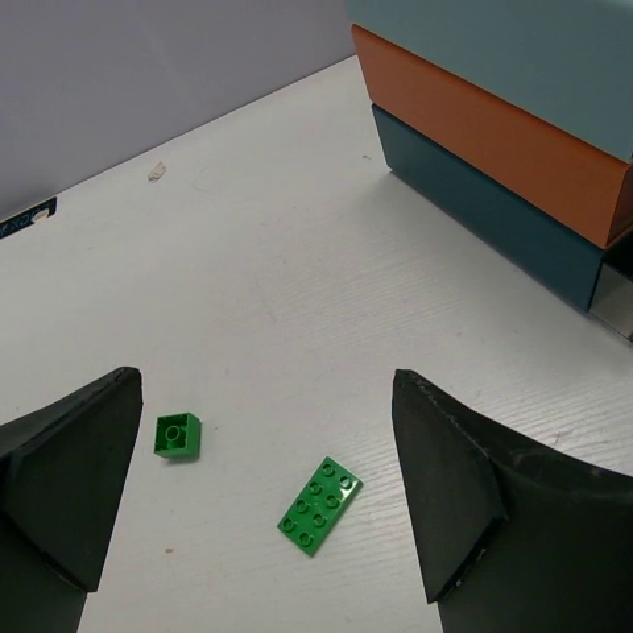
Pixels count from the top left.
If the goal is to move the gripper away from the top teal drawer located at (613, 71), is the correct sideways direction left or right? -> left
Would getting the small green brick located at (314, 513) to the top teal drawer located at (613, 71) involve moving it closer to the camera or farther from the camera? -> closer
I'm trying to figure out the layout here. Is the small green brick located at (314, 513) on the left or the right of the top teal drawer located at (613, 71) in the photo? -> left
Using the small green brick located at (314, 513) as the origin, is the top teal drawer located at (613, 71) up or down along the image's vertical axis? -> up
